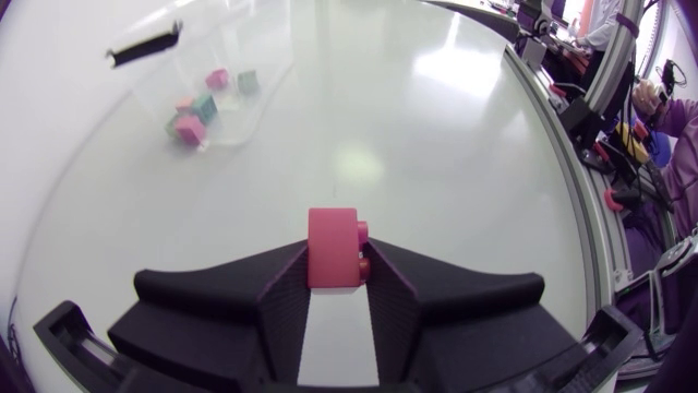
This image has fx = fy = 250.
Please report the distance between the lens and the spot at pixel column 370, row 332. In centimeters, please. roughly 16.1 centimeters
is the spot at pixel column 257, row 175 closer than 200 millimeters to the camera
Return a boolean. false
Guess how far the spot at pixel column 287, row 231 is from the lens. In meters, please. roughly 0.216 meters
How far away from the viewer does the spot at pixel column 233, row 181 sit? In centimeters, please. roughly 25.2 centimeters
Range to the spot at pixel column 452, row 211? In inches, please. roughly 8.9 inches
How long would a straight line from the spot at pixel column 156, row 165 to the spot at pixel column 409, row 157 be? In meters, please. roughly 0.327 meters
